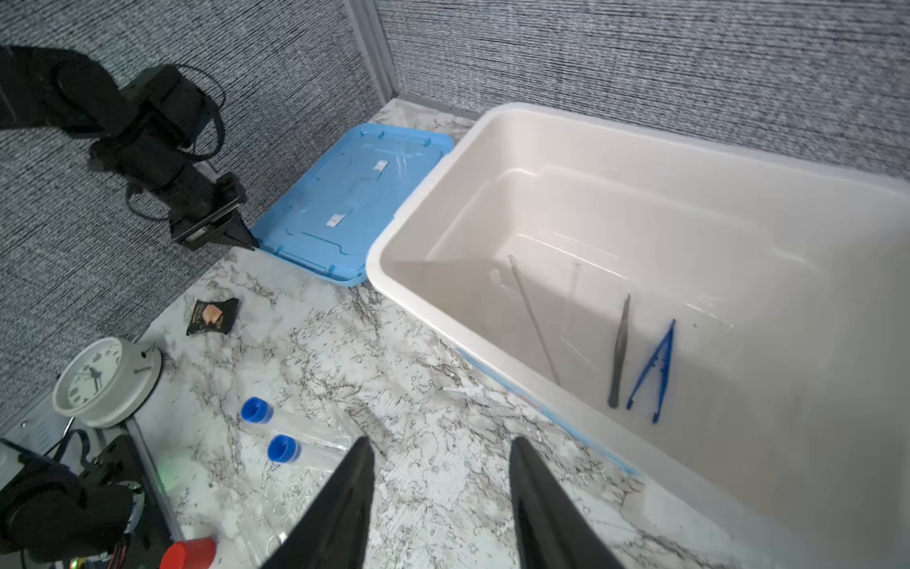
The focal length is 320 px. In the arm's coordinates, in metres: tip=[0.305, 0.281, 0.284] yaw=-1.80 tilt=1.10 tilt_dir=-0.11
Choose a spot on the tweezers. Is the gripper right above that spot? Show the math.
Tweezers: pixel (668, 338)
Spot straight below the gripper: (498, 496)
Error right in the image: about 0.195 m
Error up in the image: about 0.130 m
Image right, in the arm's axes = (cos(yaw), sin(yaw)) = (cos(-1.80), sin(-1.80)) = (-0.227, -0.974)
Image up, in the arm's axes = (-sin(yaw), cos(yaw)) = (0.974, -0.227)
Move = error right * image right + error up * image up = 0.195 * (-0.227, -0.974) + 0.130 * (0.974, -0.227) = (0.082, -0.219) m
Goal = tip + move = (0.305, 0.281) + (0.082, -0.219) = (0.387, 0.062) m
Length of the move = sqrt(0.082^2 + (-0.219)^2) = 0.234 m
Lined up (within 0.02 m)? 0.234 >= 0.02, so no
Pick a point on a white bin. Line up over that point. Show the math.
White bin: pixel (756, 245)
Spot straight below the gripper: (498, 496)
Error right in the image: about 0.244 m
Error up in the image: about 0.162 m
Image right, in the arm's axes = (cos(yaw), sin(yaw)) = (cos(-1.80), sin(-1.80)) = (-0.227, -0.974)
Image up, in the arm's axes = (-sin(yaw), cos(yaw)) = (0.974, -0.227)
Move = error right * image right + error up * image up = 0.244 * (-0.227, -0.974) + 0.162 * (0.974, -0.227) = (0.102, -0.274) m
Goal = tip + move = (0.305, 0.281) + (0.102, -0.274) = (0.407, 0.007) m
Length of the move = sqrt(0.102^2 + (-0.274)^2) = 0.292 m
Lined up to begin with (within 0.02 m)? 0.292 >= 0.02, so no
